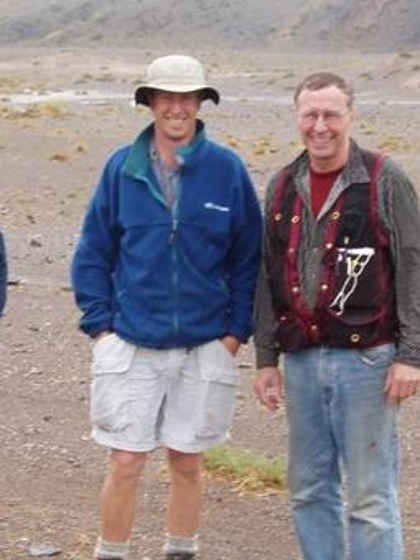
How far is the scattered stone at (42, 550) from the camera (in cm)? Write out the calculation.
Edge pixels: (27, 550), (61, 550)
True span ≈ 14.6 cm
Apparent span = 61 - 27 = 34 px
Focal length ≈ 1490 px
Distance from the camera = focal length · true span / apparent span = 1490 · 14.6 / 34 = 639.8 cm
